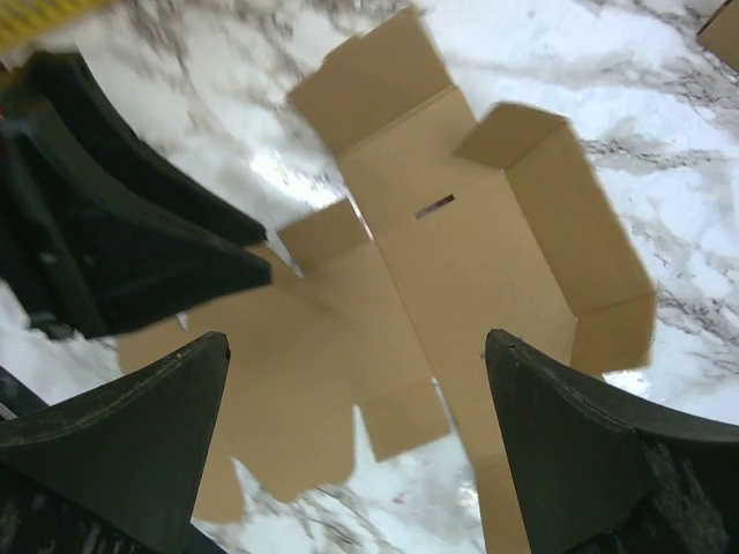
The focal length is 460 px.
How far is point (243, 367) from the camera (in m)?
0.34
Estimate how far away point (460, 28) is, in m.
0.33
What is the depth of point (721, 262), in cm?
29.7
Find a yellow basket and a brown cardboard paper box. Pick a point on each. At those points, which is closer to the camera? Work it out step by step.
Yellow basket: pixel (24, 20), depth ≈ 35.9 cm
Brown cardboard paper box: pixel (491, 219), depth ≈ 32.0 cm
Depths: 32.0 < 35.9
Closer: brown cardboard paper box
